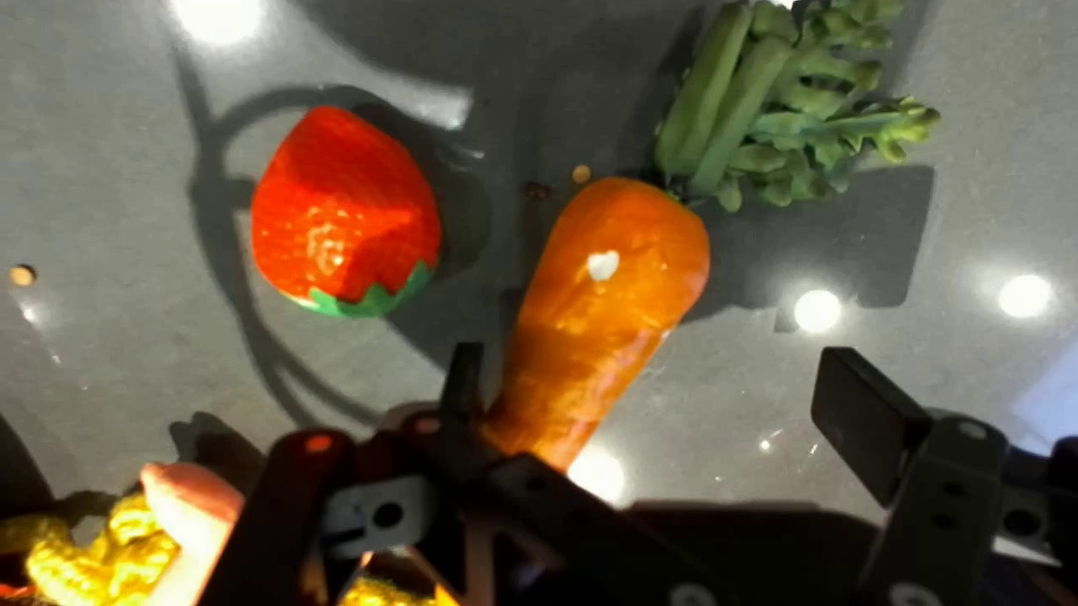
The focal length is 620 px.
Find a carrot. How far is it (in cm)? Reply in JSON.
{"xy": [616, 289], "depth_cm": 14.4}
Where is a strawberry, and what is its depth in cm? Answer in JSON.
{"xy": [346, 228], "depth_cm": 13.6}
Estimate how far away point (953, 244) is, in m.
0.188
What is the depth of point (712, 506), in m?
0.226
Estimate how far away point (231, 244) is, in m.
0.180
